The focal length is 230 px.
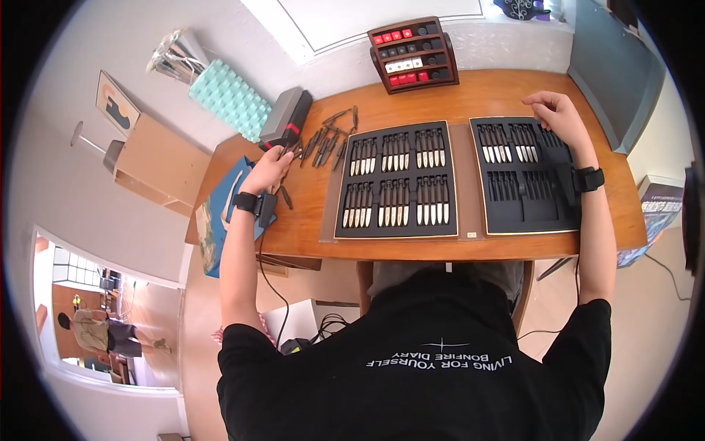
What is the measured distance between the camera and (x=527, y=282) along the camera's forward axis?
0.438 meters

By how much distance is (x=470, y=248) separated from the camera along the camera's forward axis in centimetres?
32.9

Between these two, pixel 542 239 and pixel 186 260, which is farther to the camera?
pixel 186 260

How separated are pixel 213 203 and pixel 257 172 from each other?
13.00 inches

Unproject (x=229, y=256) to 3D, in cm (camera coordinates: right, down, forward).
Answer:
(-23.0, 6.8, 36.8)

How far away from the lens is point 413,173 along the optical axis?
405 millimetres

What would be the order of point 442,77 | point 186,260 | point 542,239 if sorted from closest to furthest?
point 542,239 → point 442,77 → point 186,260

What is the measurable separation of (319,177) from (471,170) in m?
0.337

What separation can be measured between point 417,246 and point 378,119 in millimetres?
323

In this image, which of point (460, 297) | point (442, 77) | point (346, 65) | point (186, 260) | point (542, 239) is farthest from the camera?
point (186, 260)

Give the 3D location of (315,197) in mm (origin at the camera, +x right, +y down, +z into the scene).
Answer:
(-90, -50, 517)

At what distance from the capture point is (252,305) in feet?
1.195

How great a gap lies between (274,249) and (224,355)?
0.982 feet

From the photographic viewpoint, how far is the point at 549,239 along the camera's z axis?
0.889 ft

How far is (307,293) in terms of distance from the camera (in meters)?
1.334

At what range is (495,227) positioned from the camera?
30.5 centimetres

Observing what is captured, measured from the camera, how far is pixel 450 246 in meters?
0.343

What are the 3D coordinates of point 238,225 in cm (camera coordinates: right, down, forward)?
(-22.1, 1.1, 38.9)

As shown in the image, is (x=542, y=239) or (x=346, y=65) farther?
(x=346, y=65)

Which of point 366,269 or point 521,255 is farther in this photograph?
point 366,269

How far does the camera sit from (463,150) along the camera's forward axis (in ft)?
1.293

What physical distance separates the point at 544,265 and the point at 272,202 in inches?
45.97

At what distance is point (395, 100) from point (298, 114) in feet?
0.972
